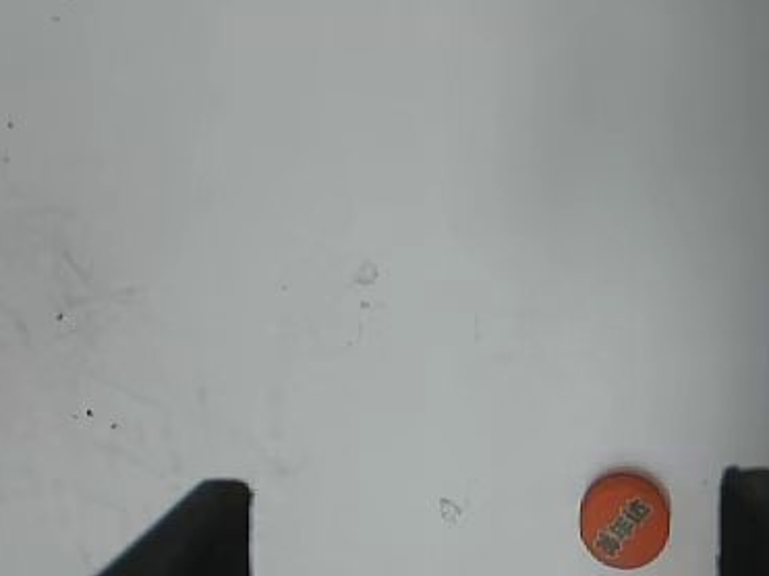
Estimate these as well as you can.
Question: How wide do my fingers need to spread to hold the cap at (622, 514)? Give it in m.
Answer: About 0.030 m

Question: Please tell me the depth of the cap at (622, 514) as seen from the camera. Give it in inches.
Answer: About 13.0 in

